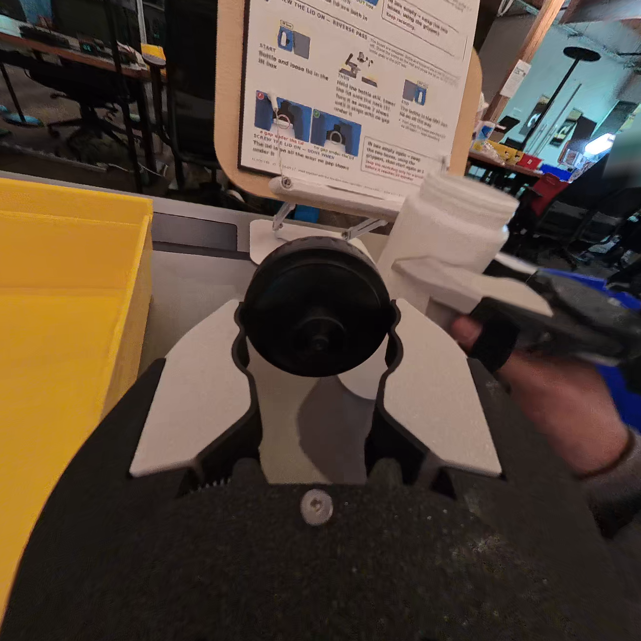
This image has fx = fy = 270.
camera to the spot at pixel (445, 276) distance pls
Answer:
161 mm
Which of the two, the spot at pixel (357, 156) or the spot at pixel (317, 283), is further from the camera?
Answer:
the spot at pixel (357, 156)
What's the z-distance of the spot at pixel (534, 207) from the camera?
Answer:
2403 mm
What's the range from the camera to the spot at pixel (111, 30)?
Answer:
1161 mm
I'm trying to figure out how much farther back the spot at pixel (37, 306) is than the spot at pixel (1, 403). Any idea?
Answer:
66 mm
What is the true 3D distance from the spot at pixel (317, 283) to the spot at pixel (37, 306)?
Answer:
307 mm
